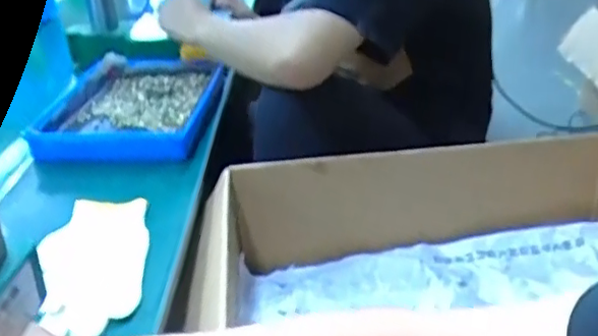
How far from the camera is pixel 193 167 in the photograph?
84.0 centimetres

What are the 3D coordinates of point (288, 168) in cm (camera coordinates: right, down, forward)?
(-1.5, 0.1, 84.6)

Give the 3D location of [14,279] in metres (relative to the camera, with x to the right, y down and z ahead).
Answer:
(-0.134, 0.052, 0.290)

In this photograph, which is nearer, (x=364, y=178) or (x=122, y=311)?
(x=122, y=311)

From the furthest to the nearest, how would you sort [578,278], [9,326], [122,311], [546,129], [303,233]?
[546,129]
[303,233]
[578,278]
[122,311]
[9,326]

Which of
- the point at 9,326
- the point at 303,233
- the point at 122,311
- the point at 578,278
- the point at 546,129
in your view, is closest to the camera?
the point at 9,326

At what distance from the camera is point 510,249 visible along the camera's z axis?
2.778 ft

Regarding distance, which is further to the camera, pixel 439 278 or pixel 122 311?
pixel 439 278

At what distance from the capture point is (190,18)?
1.056 metres

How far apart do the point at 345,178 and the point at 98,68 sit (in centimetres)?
58.0

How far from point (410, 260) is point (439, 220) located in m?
0.132

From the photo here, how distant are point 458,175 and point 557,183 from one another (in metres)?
0.139

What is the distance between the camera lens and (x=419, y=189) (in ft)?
2.965

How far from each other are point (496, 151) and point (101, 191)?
0.542 m

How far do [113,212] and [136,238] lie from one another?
0.211 feet

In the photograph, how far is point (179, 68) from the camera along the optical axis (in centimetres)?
117.5

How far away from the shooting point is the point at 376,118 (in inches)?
46.67

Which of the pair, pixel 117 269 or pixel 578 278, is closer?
pixel 117 269

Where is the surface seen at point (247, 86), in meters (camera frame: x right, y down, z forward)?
(-0.083, -0.132, 0.995)

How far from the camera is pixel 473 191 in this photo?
89.7 centimetres

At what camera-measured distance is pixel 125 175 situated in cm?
85.6

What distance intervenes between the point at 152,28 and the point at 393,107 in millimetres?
511

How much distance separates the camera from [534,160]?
835mm
